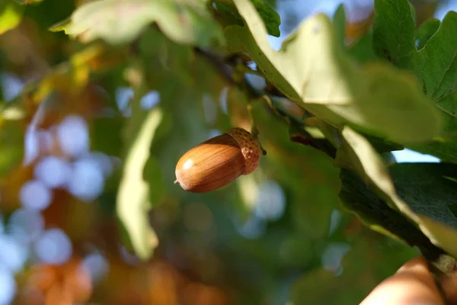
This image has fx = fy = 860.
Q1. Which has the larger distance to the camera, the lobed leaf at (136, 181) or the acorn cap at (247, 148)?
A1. lobed leaf

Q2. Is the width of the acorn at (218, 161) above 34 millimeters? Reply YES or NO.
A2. NO.

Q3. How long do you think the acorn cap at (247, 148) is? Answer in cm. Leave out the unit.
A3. 1.4

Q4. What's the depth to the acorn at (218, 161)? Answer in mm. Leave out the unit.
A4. 268

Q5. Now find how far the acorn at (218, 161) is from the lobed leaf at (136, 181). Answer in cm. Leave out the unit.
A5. 8.1

